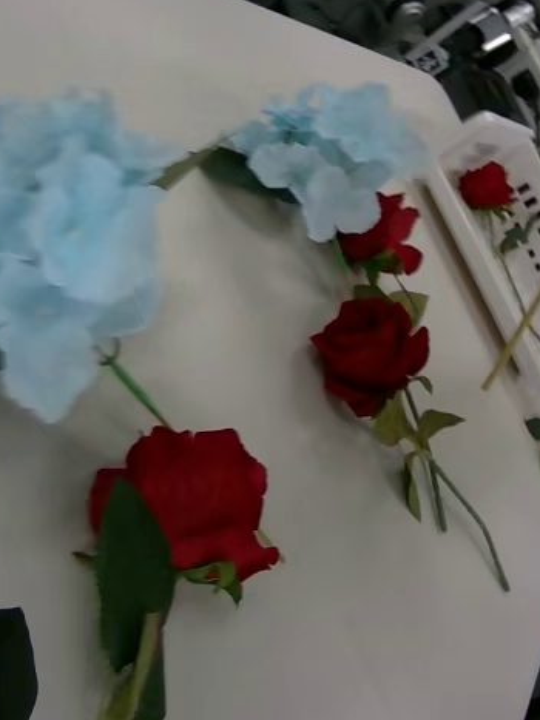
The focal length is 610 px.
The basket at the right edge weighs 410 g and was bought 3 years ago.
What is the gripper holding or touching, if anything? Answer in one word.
Nothing
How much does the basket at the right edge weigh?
The basket at the right edge weighs 410 g.
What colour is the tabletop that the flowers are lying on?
White or off-white
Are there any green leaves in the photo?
Yes, there are.
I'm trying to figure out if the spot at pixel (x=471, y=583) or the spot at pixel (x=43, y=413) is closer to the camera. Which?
spot at pixel (x=43, y=413)
